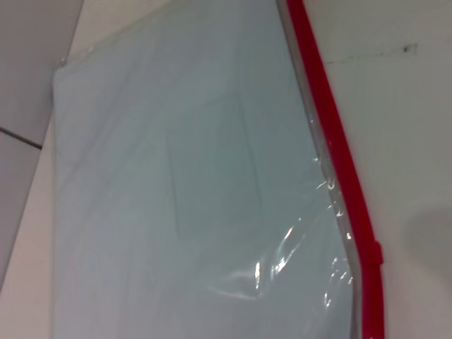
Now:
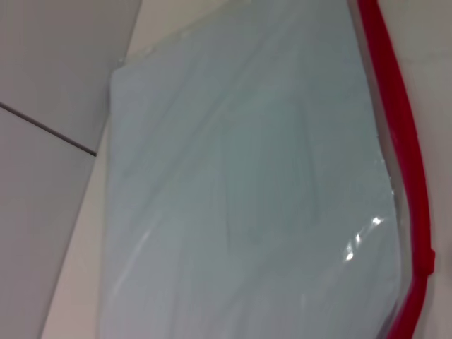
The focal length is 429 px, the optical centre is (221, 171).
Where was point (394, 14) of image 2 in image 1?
[319, 15]
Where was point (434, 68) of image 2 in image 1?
[352, 68]
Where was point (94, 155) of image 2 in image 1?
[40, 148]
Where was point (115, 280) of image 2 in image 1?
[63, 271]
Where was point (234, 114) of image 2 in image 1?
[175, 108]
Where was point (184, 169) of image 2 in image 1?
[129, 161]
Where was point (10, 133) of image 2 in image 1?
out of view
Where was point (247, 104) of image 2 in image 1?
[187, 99]
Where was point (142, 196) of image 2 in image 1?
[88, 189]
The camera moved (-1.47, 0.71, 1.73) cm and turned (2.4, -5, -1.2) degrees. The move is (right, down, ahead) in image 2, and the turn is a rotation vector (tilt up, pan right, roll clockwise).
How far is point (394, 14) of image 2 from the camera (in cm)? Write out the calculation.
Match in image 1: (319, 15)
Lens distortion: small
With the camera's turn undone = (319, 15) rotated by (-2.4, 5, 1.2) degrees = (361, 34)
Shift in x = 361 - 394 = -33 px
Pixels from centre = 361 - 221 = 140 px
Depth = (focal length * move right - pixels from centre * move ahead) / shift = (429 * (-1.47) - 140 * 1.73) / (-33) = (-630.63 - 242.2) / (-33) = -872.83 / (-33) = 26.4 cm
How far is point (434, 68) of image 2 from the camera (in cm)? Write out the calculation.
Match in image 1: (352, 68)
Lens distortion: small
With the camera's turn undone = (352, 68) rotated by (-2.4, 5, 1.2) degrees = (395, 87)
Shift in x = 395 - 434 = -39 px
Pixels from centre = 395 - 221 = 174 px
Depth = (focal length * move right - pixels from centre * move ahead) / shift = (429 * (-1.47) - 174 * 1.73) / (-39) = (-630.63 - 301.02) / (-39) = -931.65 / (-39) = 23.9 cm
